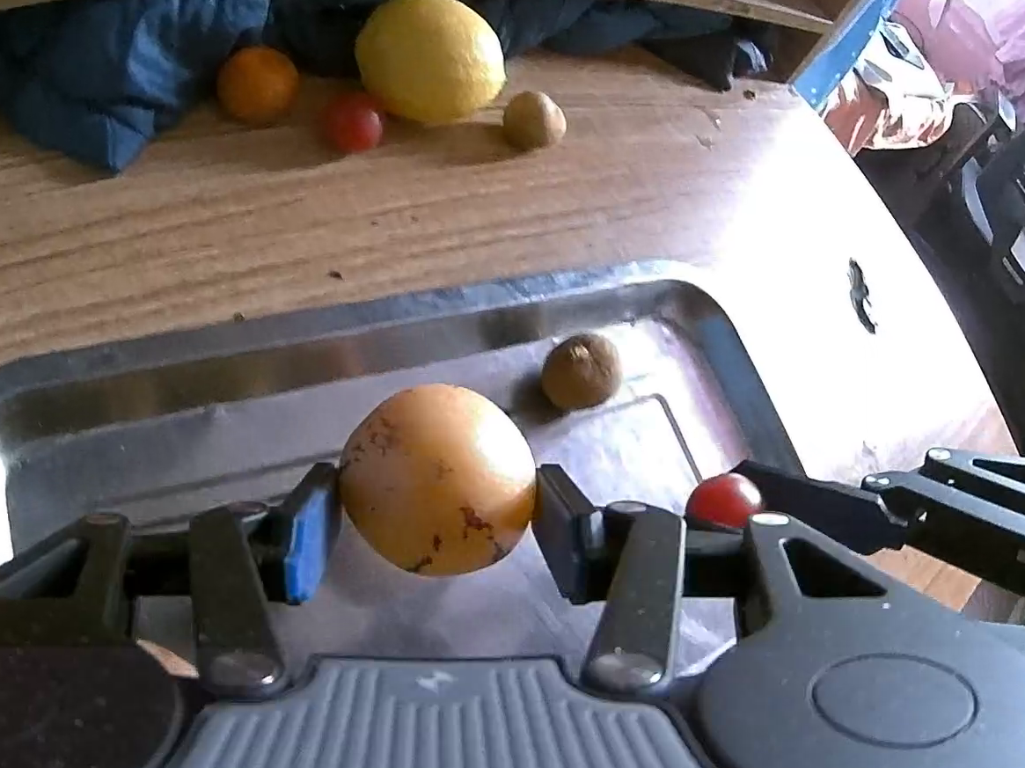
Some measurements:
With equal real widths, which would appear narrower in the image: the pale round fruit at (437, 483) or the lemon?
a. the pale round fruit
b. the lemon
b. the lemon
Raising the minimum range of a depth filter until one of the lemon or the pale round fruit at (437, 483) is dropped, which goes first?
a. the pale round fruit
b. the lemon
a. the pale round fruit
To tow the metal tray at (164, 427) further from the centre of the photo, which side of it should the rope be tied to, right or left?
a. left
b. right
a. left
